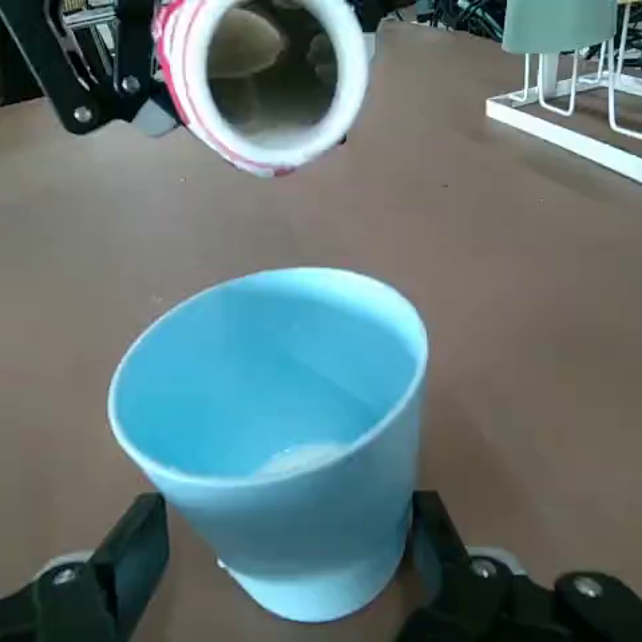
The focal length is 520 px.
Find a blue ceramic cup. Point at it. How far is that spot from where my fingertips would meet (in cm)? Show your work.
Where the fingertips would meet: pixel (293, 504), depth ≈ 15.6 cm
Blue ceramic cup: pixel (264, 401), depth ≈ 16.0 cm
Forward = object depth - fingertip depth = 16.0 - 15.6 = 0.4 cm
Right of the fingertips ≈ -0.9 cm
Down from the fingertips ≈ -3.0 cm
Total distance = sqrt(forward^2 + right^2 + down^2) = sqrt(0.4^2 + (-0.9)^2 + (-3.0)^2) = 3.2 cm
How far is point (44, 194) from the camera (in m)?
0.532
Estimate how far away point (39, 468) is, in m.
0.221
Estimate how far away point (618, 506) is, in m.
0.165
